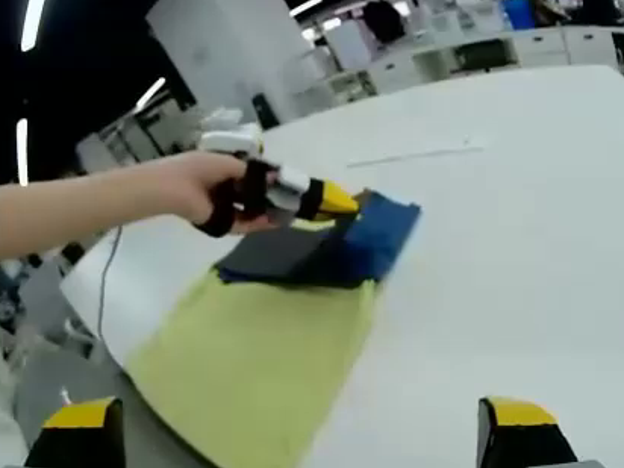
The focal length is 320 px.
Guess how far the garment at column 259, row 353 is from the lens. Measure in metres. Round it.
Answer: About 0.34 meters
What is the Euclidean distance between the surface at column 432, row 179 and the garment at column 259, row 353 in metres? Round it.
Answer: About 0.36 meters
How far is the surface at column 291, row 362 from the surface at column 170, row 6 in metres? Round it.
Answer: About 3.84 meters
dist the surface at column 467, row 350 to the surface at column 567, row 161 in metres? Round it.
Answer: About 0.35 meters
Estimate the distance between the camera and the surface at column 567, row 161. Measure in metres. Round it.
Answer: About 0.36 meters
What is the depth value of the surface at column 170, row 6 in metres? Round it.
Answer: About 2.63 meters
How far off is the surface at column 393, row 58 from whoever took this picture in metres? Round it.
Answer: About 2.16 meters
